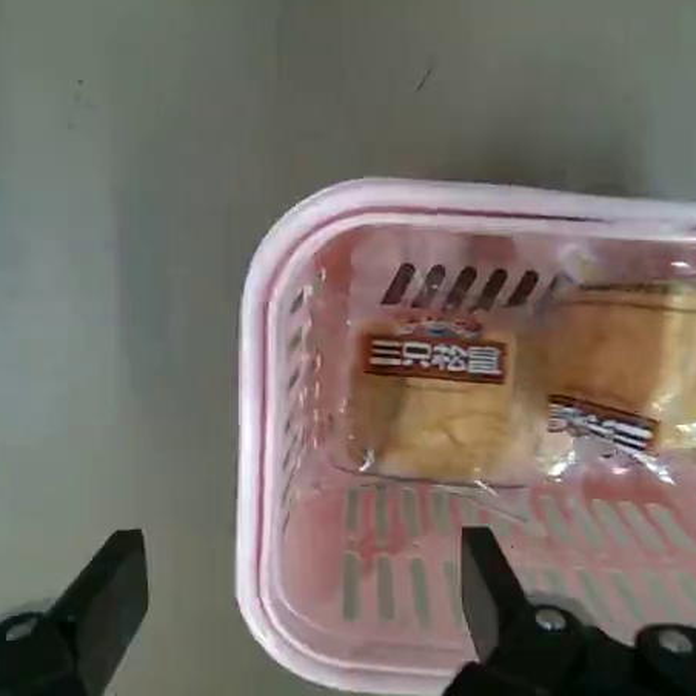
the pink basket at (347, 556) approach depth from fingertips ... 139 millimetres
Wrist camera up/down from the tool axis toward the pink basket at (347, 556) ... Down
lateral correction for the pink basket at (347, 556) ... Right
